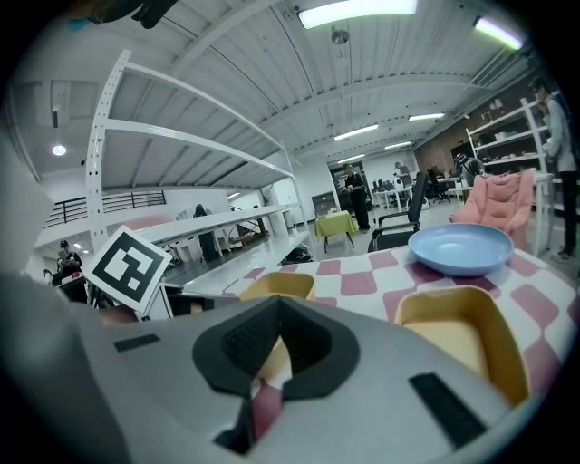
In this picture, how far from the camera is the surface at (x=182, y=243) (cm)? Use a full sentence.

The surface at (x=182, y=243) is at a depth of 379.6 cm.

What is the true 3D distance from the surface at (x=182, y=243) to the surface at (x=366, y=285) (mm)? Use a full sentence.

The distance separating the surface at (x=182, y=243) and the surface at (x=366, y=285) is roughly 4890 mm.

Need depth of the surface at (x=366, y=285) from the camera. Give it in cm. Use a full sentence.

Seen from the camera, the surface at (x=366, y=285) lies at a depth of 23.8 cm.

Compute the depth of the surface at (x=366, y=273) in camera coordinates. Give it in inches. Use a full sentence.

The estimated depth of the surface at (x=366, y=273) from the camera is 11.0 in.

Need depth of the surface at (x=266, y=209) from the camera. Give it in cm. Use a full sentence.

The surface at (x=266, y=209) is at a depth of 102.4 cm.

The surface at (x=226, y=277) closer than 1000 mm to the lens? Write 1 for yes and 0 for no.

1

